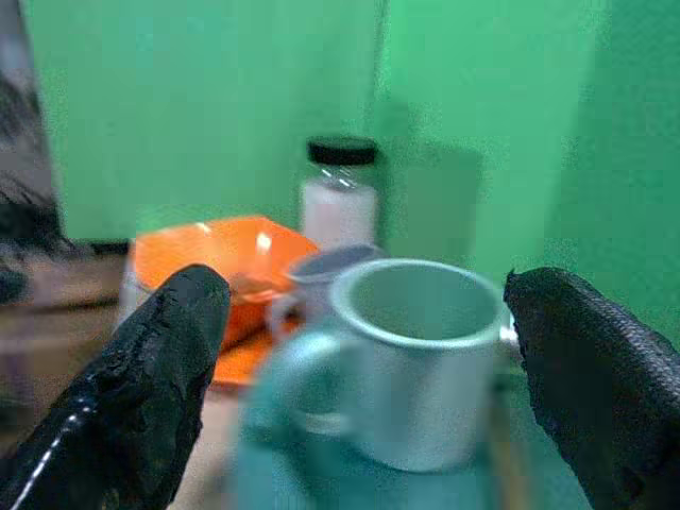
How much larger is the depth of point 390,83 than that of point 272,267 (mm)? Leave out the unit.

81

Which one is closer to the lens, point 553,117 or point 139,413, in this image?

point 139,413

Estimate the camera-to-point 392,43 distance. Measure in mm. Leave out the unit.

535

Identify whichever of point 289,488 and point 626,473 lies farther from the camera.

point 289,488

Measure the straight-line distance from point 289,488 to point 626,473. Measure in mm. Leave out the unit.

145

